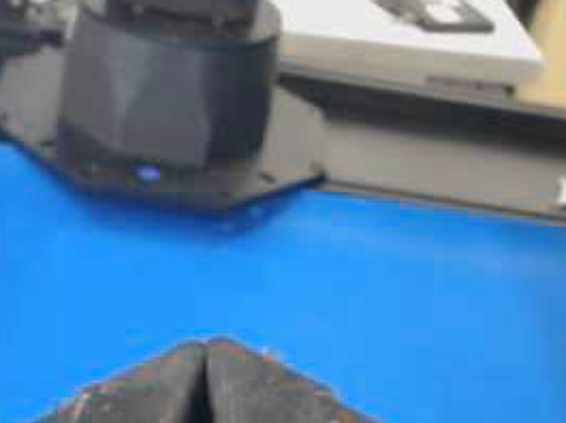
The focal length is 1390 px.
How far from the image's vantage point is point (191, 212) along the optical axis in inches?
30.19

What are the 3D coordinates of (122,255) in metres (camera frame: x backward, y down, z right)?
(-0.715, 0.022, -0.083)

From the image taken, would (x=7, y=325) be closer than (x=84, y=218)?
Yes

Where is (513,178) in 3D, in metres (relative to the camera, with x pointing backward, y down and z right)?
(-0.892, -0.021, 0.146)

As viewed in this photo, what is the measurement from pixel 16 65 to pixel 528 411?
1.232 feet

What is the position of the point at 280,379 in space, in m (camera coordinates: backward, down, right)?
(-0.138, 0.017, 0.000)

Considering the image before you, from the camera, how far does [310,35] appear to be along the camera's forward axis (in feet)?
3.66

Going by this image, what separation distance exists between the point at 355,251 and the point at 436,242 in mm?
55

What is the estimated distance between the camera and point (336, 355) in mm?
677

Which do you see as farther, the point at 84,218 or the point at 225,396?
the point at 84,218

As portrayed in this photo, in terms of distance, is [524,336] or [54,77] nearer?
[524,336]

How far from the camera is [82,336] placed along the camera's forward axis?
0.65 m

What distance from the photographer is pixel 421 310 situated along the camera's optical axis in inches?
28.67

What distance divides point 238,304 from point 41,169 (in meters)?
0.15

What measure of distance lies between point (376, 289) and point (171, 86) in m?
0.15

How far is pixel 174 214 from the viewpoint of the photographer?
761 mm

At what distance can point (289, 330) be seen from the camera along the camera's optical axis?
689 millimetres

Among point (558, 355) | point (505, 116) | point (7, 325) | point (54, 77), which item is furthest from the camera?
point (505, 116)

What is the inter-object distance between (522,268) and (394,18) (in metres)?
0.44

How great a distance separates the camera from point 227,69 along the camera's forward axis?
756 mm

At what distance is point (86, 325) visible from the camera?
0.65 meters

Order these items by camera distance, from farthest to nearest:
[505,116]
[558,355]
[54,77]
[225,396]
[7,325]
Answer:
[505,116] > [54,77] > [558,355] > [7,325] > [225,396]

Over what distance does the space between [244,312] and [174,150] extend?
12.1 centimetres
